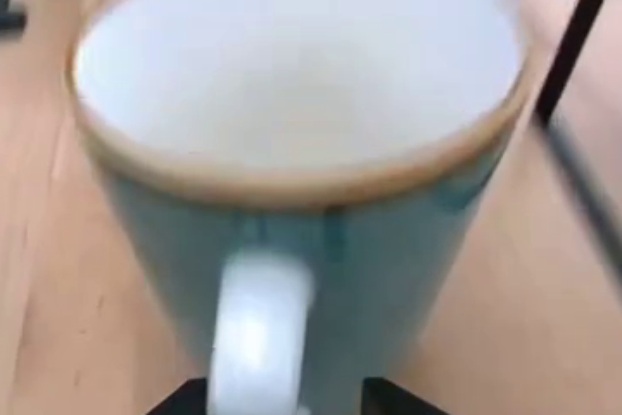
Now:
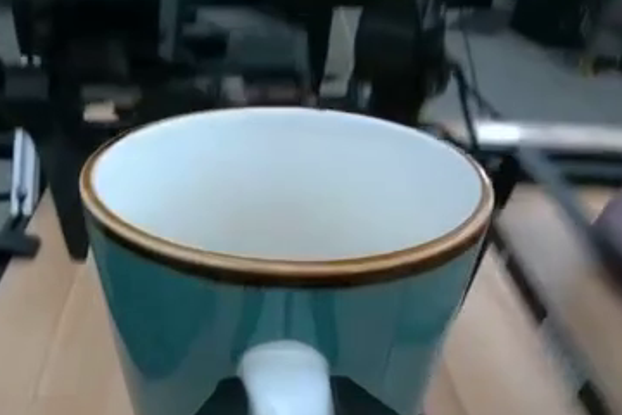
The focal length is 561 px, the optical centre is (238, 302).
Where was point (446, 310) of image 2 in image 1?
moved
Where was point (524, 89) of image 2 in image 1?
out of view
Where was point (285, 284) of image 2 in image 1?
moved
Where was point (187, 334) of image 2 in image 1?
moved
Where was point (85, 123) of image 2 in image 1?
out of view
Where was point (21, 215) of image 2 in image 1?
out of view
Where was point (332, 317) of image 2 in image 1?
moved
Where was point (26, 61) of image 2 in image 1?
out of view
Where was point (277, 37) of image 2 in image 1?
out of view
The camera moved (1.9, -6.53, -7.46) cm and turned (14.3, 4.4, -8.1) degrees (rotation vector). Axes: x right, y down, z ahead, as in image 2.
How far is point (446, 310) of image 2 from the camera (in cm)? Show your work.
In image 1: it moved, so can't triangulate
Depth ≈ 12.5 cm
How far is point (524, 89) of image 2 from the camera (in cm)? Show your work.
In image 1: out of view, so can't triangulate
Depth ≈ 320.8 cm
